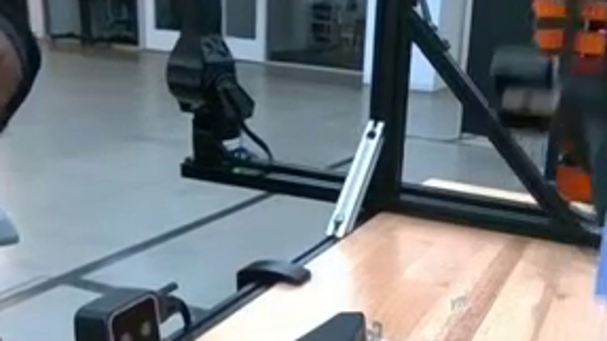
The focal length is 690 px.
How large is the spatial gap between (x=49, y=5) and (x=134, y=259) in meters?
3.34

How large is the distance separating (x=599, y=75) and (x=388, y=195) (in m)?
0.46

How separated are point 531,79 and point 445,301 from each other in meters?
0.27

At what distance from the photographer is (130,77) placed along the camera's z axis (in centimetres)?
590.9

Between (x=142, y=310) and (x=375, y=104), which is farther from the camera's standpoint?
(x=375, y=104)

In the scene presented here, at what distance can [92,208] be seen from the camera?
3.09 metres

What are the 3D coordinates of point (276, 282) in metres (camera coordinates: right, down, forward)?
(-0.022, 0.099, 0.615)

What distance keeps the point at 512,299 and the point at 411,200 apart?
0.835ft

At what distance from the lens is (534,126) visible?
0.39 m

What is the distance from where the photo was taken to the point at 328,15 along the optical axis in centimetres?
501.3

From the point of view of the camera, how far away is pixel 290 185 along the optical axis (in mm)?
897

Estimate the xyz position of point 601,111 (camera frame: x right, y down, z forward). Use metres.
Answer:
(0.159, -0.033, 0.347)

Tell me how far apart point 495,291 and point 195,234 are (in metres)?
2.33

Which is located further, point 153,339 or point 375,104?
point 375,104

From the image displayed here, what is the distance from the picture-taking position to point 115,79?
5893mm

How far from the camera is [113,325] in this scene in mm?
439

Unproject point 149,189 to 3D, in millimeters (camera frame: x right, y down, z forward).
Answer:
(-683, 94, 3334)

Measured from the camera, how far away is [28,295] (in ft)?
7.57

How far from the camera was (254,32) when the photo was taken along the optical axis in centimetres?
517.5

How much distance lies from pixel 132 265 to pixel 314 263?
6.482 ft
